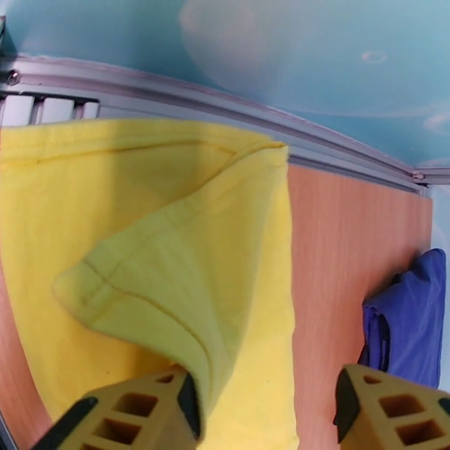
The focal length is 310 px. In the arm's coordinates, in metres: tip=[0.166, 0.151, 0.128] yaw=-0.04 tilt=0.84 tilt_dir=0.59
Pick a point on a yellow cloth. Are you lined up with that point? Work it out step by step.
Yellow cloth: pixel (169, 209)
Spot straight below the gripper: (143, 301)
Gap right in the picture ~ 0.016 m
Gap up in the picture ~ 0.058 m
Picture right, in the arm's axes = (cos(yaw), sin(yaw)) = (cos(-0.04), sin(-0.04)) = (0.999, -0.040)
Picture up, in the arm's axes = (-sin(yaw), cos(yaw)) = (0.040, 0.999)
Move = gap right * picture right + gap up * picture up = 0.016 * (0.999, -0.040) + 0.058 * (0.040, 0.999) = (0.018, 0.057) m
Goal = tip + move = (0.166, 0.151) + (0.018, 0.057) = (0.184, 0.208) m
Length of the move = sqrt(0.018**2 + 0.057**2) = 0.060 m
Lined up (within 0.02 m)? 0.060 >= 0.02, so no
